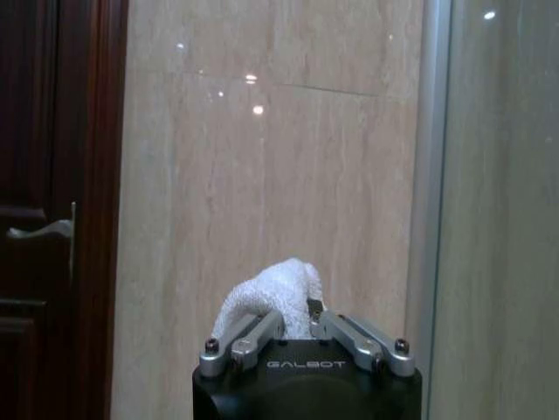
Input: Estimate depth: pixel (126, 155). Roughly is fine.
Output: 0.48 metres
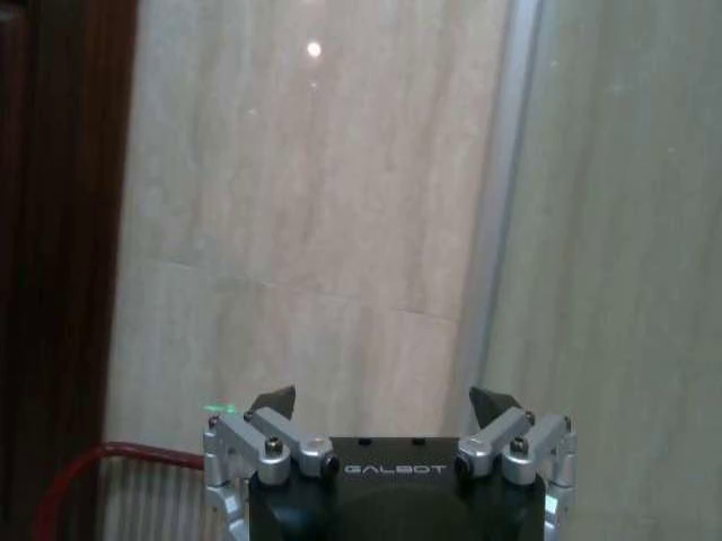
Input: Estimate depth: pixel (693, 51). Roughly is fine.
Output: 0.58 metres
